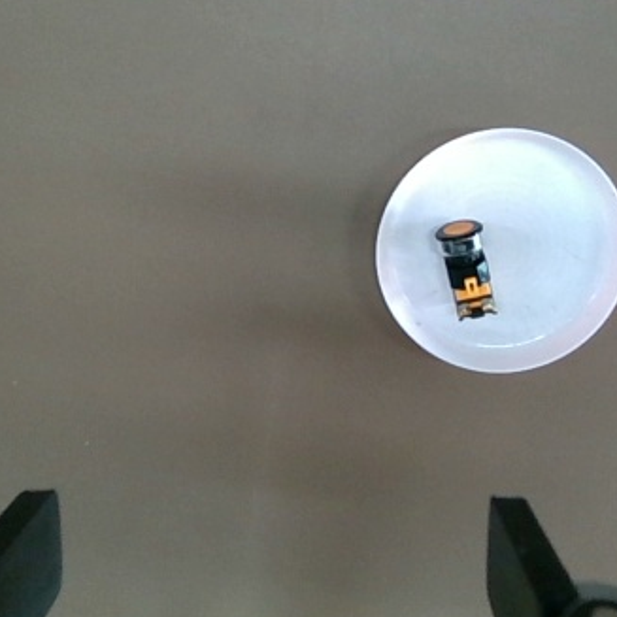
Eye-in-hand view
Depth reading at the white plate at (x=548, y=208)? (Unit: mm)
541 mm
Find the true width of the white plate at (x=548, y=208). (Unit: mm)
185 mm
